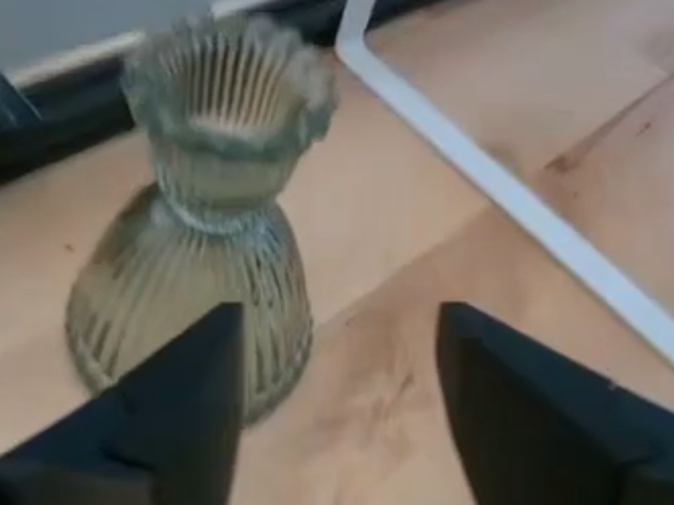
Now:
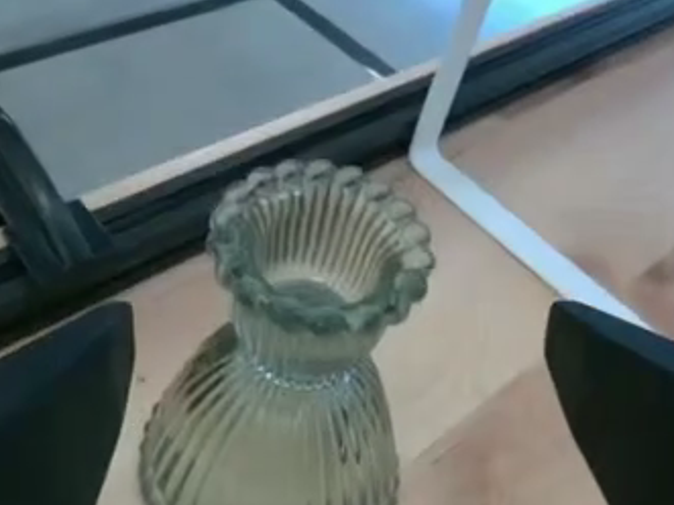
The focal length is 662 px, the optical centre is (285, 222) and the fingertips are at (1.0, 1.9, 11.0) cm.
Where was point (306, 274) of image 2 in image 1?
[220, 117]
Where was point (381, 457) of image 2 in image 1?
[294, 311]
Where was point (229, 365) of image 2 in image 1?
[148, 217]
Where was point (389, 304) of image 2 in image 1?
[294, 136]
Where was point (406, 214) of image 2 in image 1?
[312, 63]
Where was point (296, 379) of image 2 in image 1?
[210, 221]
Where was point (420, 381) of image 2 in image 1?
[336, 255]
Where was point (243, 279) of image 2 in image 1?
[155, 111]
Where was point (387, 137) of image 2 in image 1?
[313, 29]
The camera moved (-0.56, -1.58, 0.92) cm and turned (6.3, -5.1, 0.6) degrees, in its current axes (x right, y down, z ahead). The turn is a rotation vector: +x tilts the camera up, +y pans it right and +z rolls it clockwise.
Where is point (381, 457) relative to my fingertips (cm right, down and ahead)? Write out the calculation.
Match in image 1: (294, 311)
Lens distortion: small
With the camera's turn undone = (294, 311) rotated by (-6.3, 5.1, -0.6) degrees = (355, 387)
Disparity in y = 387 - 457 = -70 px
Pixels from centre = 387 - 222 = 165 px
Depth = (focal length * move down - pixels from centre * move ahead) / disparity = (662 * (-1.58) - 165 * 0.92) / (-70) = (-1045.96 - 151.8) / (-70) = -1197.76 / (-70) = 17.1 cm
Right of the camera = (x - centre x) * depth / focal length = (381 - 285) * 17.1 / 662 = 2.5 cm
Down from the camera = (y - centre y) * depth / focal length = (457 - 222) * 17.1 / 662 = 6.1 cm
From the fingertips = (right, down, depth) - fingertips = (2.5, 6.1, 17.1) - (1.0, 1.9, 11.0) = (1.5, 4.2, 6.1) cm
Is that point where the fingertips would close? no
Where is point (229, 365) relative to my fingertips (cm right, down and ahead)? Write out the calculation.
Match in image 1: (148, 217)
Lens distortion: small
With the camera's turn undone = (148, 217) rotated by (-6.3, 5.1, -0.6) degrees = (208, 291)
Disparity in y = 291 - 365 = -74 px
Pixels from centre = 291 - 222 = 69 px
Depth = (focal length * move down - pixels from centre * move ahead) / disparity = (662 * (-1.58) - 69 * 0.92) / (-74) = (-1045.96 - 63.48) / (-74) = -1109.44 / (-74) = 15.0 cm
Right of the camera = (x - centre x) * depth / focal length = (229 - 285) * 15.0 / 662 = -1.3 cm
Down from the camera = (y - centre y) * depth / focal length = (365 - 222) * 15.0 / 662 = 3.2 cm
From the fingertips = (right, down, depth) - fingertips = (-1.3, 3.2, 15.0) - (1.0, 1.9, 11.0) = (-2.3, 1.3, 4.0) cm
Is that point where the fingertips would close? no
